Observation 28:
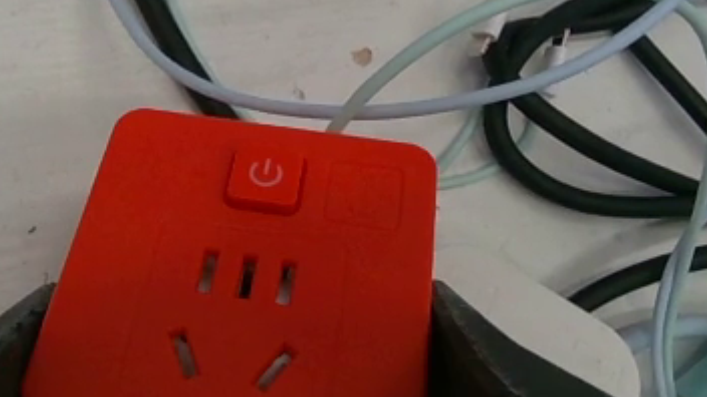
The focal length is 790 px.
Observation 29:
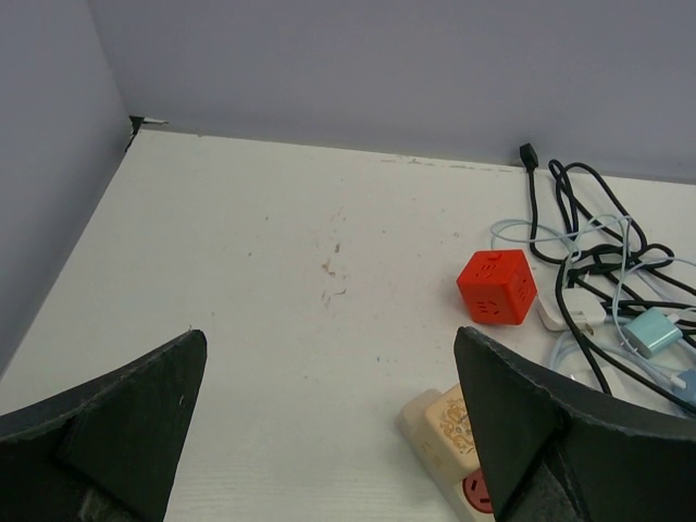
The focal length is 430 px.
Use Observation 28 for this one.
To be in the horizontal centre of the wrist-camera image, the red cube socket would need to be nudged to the right.
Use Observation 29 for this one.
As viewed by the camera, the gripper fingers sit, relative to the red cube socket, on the left.
